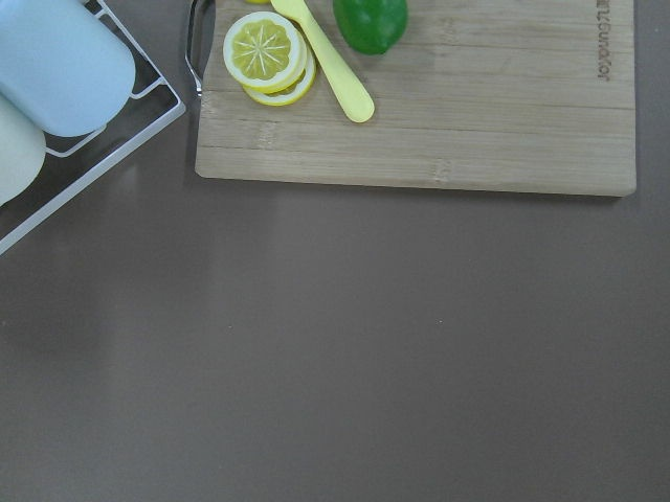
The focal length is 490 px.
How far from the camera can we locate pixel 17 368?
376mm

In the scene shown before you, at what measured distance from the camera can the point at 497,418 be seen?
1.184ft

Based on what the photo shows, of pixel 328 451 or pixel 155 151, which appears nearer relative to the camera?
pixel 328 451

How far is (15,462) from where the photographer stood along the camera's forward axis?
1.208 feet

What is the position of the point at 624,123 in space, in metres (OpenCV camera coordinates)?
(0.217, -0.098, 0.364)

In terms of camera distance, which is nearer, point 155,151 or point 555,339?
point 555,339

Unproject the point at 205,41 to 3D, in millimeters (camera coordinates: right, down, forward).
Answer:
(-106, -175, 399)

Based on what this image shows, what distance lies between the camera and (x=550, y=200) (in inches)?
14.80

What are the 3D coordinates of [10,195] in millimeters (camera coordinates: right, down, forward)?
(-203, -37, 303)

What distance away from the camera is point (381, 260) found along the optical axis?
0.375m

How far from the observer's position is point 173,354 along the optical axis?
0.373 meters

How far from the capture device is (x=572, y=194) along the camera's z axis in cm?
37.5

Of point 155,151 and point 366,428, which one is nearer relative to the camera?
point 366,428

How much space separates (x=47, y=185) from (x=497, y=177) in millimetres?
351

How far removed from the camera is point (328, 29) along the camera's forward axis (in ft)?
1.249

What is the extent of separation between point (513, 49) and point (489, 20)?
3.0 centimetres

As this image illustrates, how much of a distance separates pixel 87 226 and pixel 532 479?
39.0 cm

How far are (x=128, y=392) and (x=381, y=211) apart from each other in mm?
239

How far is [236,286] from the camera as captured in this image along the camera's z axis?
377mm

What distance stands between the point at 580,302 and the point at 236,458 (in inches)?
11.18

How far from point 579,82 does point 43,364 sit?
465mm
